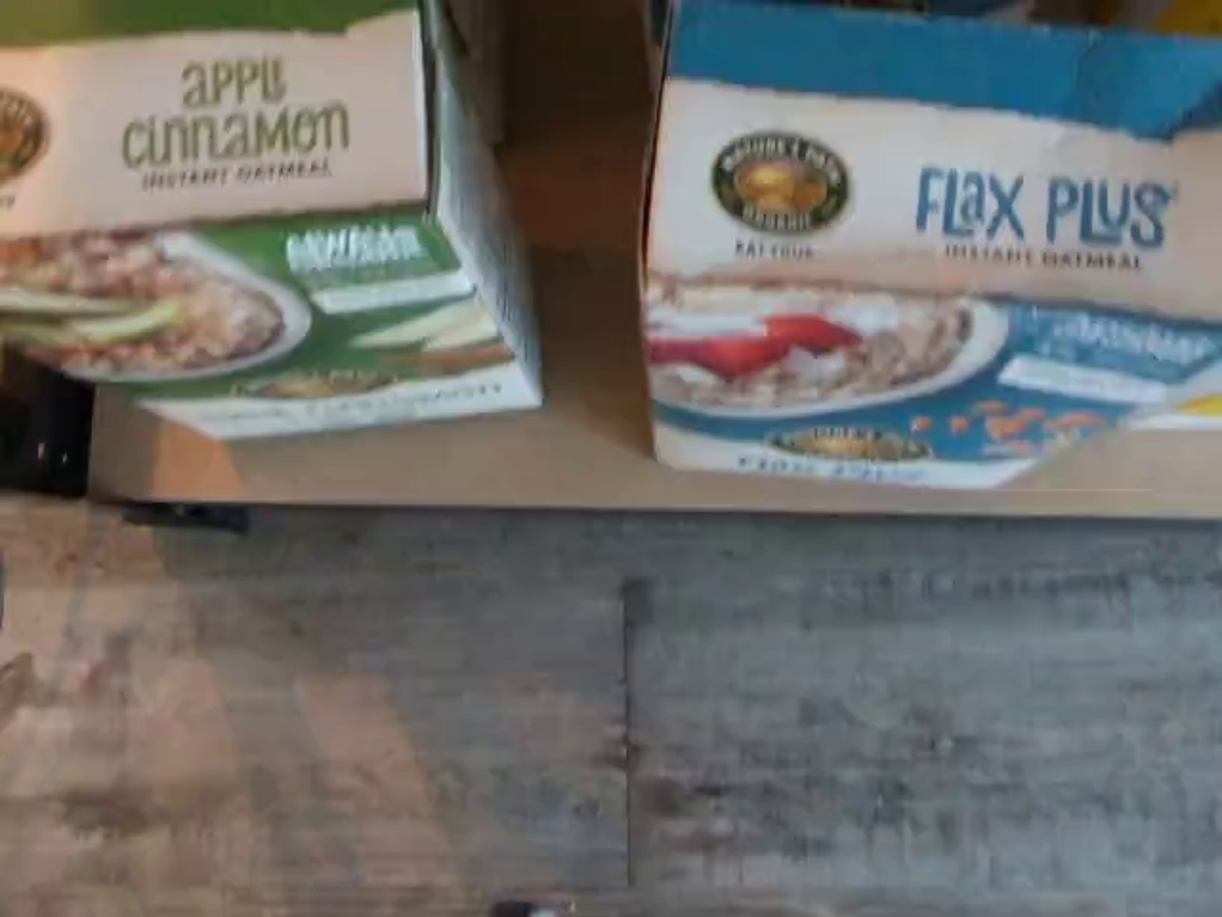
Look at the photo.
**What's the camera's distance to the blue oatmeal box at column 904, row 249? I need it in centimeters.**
About 24.0 cm.

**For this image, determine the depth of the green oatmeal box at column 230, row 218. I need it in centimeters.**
About 24.0 cm.

